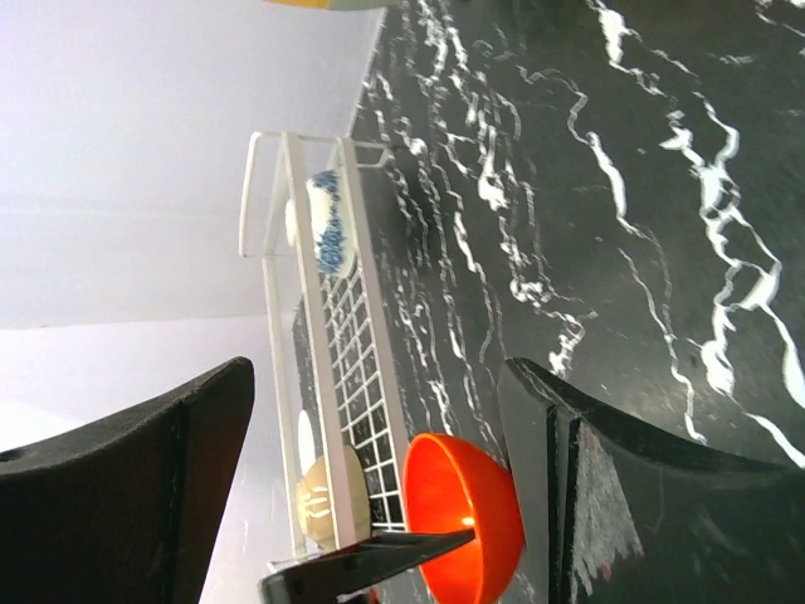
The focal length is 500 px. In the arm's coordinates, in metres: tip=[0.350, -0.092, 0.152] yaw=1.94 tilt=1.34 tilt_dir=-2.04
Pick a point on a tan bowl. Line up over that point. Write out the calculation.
Tan bowl: pixel (315, 515)
Going straight down, the gripper lands at: (701, 340)
Gap right in the picture: about -0.335 m
Gap up in the picture: about -0.215 m
Picture right, in the arm's axes = (cos(yaw), sin(yaw)) = (cos(1.94), sin(1.94)) = (-0.361, 0.933)
Picture up, in the arm's axes = (-sin(yaw), cos(yaw)) = (-0.933, -0.361)
Move = gap right * picture right + gap up * picture up = -0.335 * (-0.361, 0.933) + (-0.215) * (-0.933, -0.361) = (0.322, -0.235) m
Target = tip + move = (0.350, -0.092) + (0.322, -0.235) = (0.672, -0.327) m
Length of the move = sqrt(0.322^2 + (-0.235)^2) = 0.399 m
Lined up before moving (within 0.02 m)? 0.399 >= 0.02, so no
